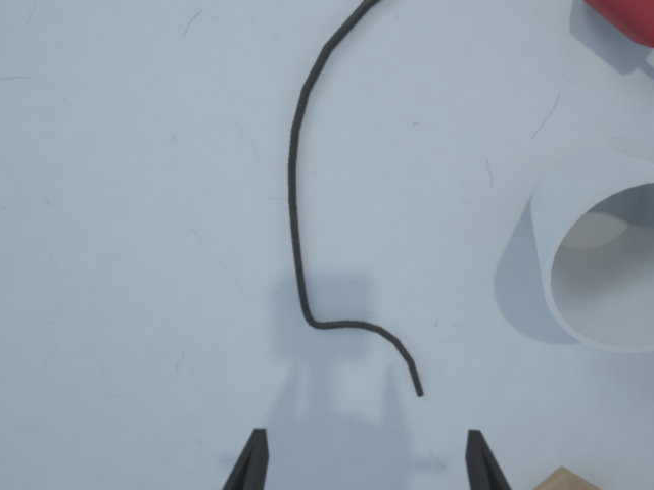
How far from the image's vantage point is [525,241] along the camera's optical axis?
29.9cm

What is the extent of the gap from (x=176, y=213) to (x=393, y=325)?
0.139 m

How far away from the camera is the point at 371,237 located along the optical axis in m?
0.307

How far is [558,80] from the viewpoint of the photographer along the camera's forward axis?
26.2 cm

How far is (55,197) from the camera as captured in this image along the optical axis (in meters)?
0.315

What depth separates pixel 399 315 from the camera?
1.073 ft

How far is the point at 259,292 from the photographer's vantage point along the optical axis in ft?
1.079

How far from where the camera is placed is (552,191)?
9.89 inches

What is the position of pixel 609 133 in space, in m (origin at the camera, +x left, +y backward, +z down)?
(-0.139, -0.270, -0.055)

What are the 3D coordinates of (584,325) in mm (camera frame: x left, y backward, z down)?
(-113, -241, 35)

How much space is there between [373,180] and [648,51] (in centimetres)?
14.2

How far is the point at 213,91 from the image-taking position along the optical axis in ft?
0.922

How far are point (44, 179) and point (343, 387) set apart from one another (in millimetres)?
209

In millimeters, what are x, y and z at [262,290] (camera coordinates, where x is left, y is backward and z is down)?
(37, -328, 26)

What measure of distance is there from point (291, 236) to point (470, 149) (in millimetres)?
105

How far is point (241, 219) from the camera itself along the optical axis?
310mm
